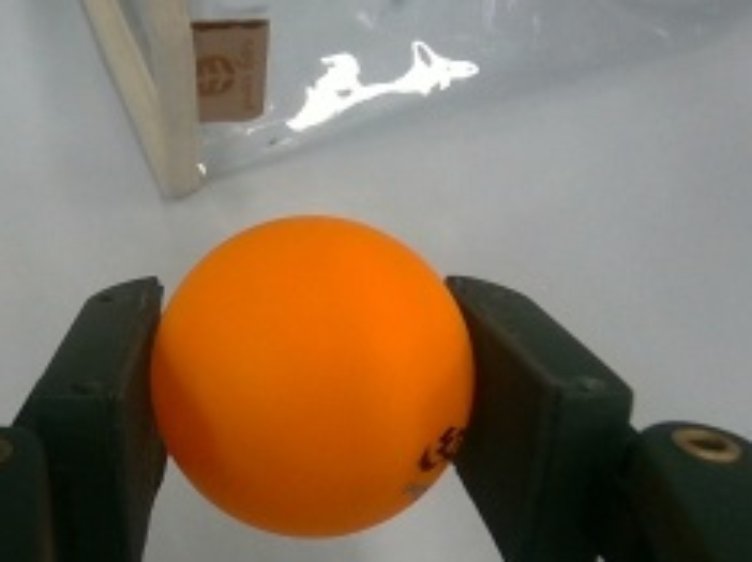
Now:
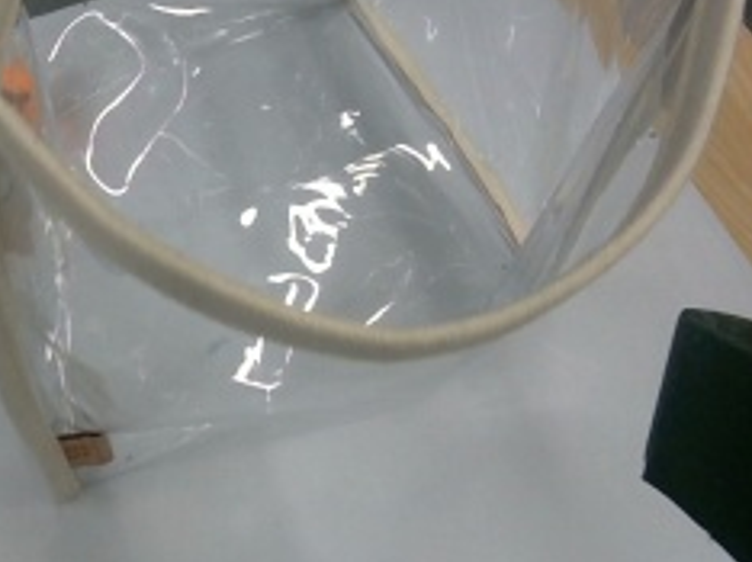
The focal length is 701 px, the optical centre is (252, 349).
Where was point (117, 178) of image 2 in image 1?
out of view
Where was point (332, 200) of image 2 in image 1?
out of view
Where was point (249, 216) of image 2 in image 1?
out of view
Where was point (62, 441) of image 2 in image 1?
[199, 33]
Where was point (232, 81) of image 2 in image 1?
out of view
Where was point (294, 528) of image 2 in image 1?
[522, 242]
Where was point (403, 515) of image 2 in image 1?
[694, 229]
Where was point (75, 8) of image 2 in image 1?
out of view
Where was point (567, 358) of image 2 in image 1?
out of view
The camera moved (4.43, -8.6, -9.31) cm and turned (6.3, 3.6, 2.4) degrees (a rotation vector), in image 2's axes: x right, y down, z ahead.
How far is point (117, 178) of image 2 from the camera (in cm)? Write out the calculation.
Match in image 1: out of view, so can't triangulate
Depth by eye: about 35.7 cm
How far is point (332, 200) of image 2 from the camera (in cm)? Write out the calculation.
Match in image 1: out of view, so can't triangulate
Depth by eye: about 34.5 cm
